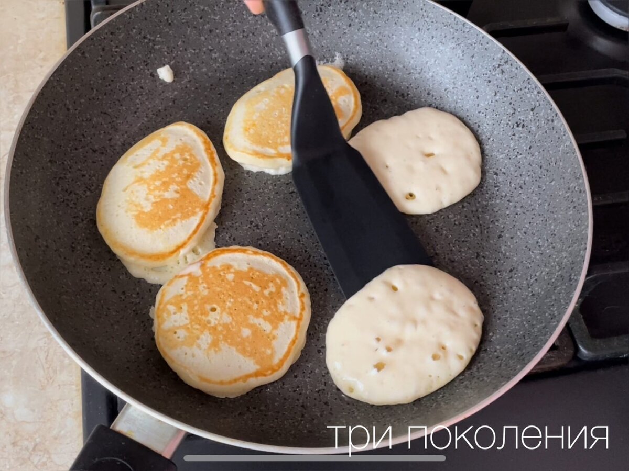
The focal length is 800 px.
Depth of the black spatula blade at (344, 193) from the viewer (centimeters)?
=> 41.9 centimeters
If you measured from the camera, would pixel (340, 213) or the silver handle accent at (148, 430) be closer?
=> the silver handle accent at (148, 430)
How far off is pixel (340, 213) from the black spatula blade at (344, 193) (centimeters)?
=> 1.1 centimeters
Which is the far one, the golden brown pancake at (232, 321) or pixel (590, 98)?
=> pixel (590, 98)
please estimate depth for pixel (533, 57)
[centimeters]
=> 47.5 centimeters
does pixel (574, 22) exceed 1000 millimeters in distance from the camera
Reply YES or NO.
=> NO
